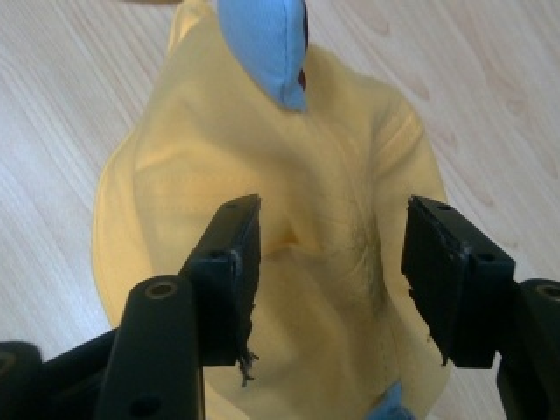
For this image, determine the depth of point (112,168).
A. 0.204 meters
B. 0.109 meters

A

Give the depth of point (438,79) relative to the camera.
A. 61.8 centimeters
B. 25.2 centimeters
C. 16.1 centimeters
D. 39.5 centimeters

B

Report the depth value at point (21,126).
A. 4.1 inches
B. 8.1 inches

B

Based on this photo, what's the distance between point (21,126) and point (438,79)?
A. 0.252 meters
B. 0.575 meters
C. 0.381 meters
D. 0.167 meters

A

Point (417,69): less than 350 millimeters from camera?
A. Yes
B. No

A

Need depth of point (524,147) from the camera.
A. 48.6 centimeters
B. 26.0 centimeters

B

